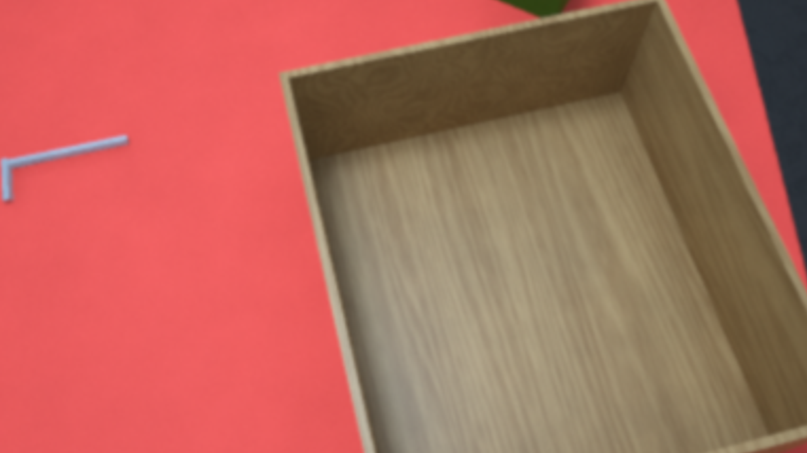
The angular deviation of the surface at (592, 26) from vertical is 1°.
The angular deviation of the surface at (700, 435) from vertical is 90°.
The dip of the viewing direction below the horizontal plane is 64°.
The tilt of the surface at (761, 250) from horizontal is 90°.
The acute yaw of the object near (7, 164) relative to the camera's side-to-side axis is 14°.
